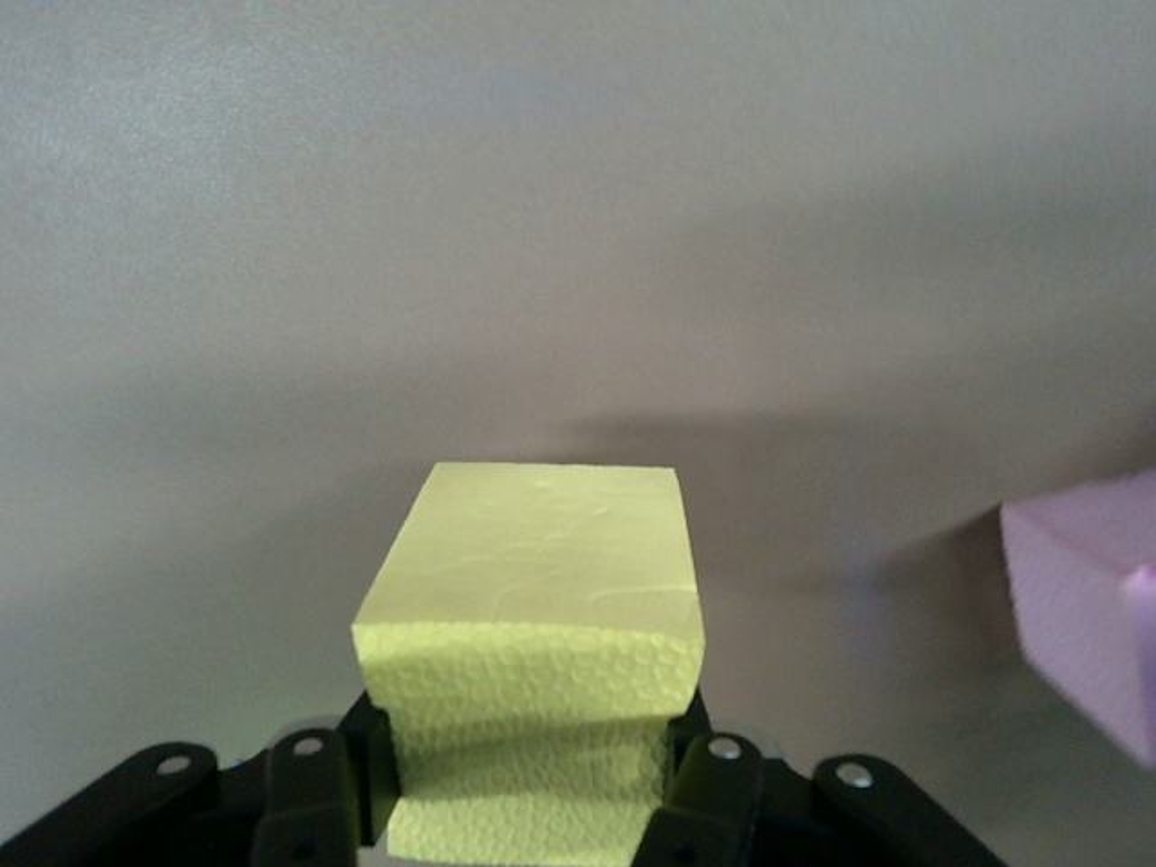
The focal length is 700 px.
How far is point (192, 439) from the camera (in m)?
0.231
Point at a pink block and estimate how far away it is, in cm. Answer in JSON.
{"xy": [1081, 542], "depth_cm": 20.1}
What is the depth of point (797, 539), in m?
0.240
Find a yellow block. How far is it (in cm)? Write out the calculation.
Pixel: (528, 627)
Edge pixels: (359, 661), (699, 668)
Apparent size = sqrt((699 - 359)**2 + (668 - 661)**2) = 340 px
Physical size ~ 5.8 cm
Depth = focal length * physical size / apparent size = 700 * 5.8 / 340 = 11.9 cm
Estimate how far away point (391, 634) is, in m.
0.117
